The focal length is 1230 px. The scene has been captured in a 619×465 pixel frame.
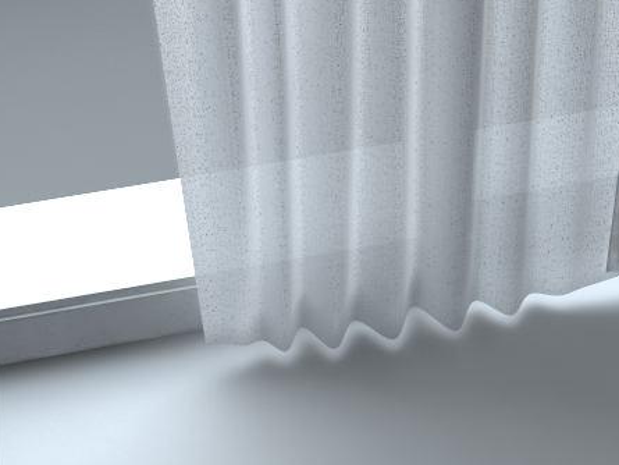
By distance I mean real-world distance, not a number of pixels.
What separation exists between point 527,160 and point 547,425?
1.18ft

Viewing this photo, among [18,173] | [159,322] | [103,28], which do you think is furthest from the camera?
[159,322]

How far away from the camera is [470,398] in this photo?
1.73 meters

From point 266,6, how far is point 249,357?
592 mm

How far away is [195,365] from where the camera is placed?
1.81 m

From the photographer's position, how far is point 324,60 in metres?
1.48

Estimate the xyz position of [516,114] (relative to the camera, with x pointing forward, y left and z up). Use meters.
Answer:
(1.60, -0.27, 0.15)

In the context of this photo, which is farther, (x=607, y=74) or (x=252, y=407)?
(x=252, y=407)

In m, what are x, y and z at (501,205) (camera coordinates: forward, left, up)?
(1.71, -0.27, 0.04)

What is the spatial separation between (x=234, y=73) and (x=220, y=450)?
55 cm

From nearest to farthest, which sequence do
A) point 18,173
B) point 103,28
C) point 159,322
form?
point 103,28 < point 18,173 < point 159,322

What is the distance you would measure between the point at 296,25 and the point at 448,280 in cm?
47

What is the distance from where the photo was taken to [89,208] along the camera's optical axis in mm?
1732

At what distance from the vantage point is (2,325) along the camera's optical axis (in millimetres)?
1764

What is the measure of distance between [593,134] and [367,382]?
47 centimetres

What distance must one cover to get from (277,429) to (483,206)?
424 millimetres

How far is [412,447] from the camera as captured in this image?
1.68 metres

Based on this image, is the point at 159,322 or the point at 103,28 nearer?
the point at 103,28

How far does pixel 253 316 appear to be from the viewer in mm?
1767

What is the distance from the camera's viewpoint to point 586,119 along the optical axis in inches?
63.3

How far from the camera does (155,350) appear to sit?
183 cm

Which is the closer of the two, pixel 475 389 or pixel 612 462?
pixel 612 462

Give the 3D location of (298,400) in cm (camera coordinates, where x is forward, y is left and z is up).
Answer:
(175, 2, -24)
